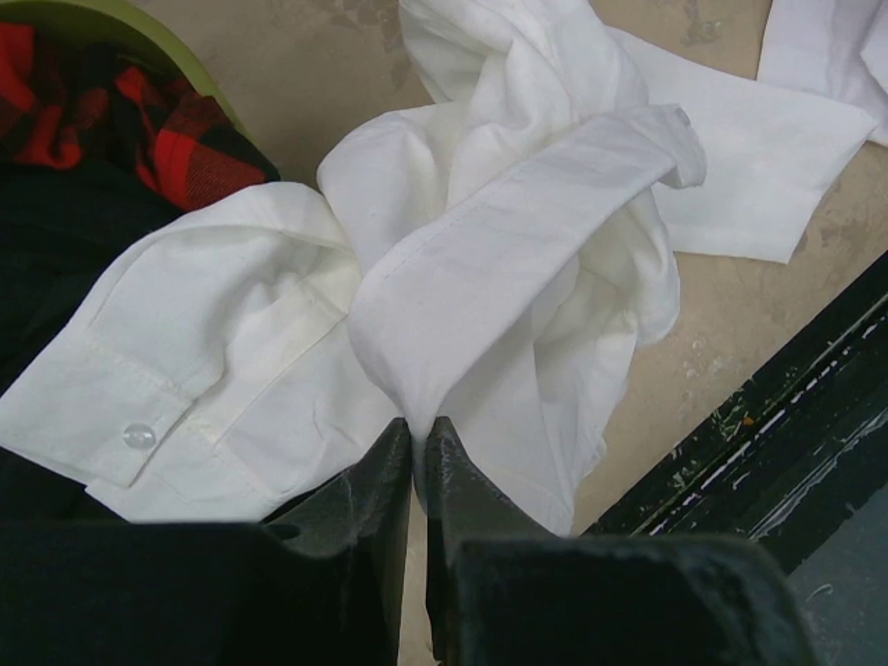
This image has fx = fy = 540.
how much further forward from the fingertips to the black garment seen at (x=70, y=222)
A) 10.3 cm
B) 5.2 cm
A) 10.3 cm
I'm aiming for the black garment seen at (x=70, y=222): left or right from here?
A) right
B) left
B) left
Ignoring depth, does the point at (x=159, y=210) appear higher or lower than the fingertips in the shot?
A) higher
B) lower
A) higher
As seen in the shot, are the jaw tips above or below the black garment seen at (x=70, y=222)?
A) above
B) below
B) below
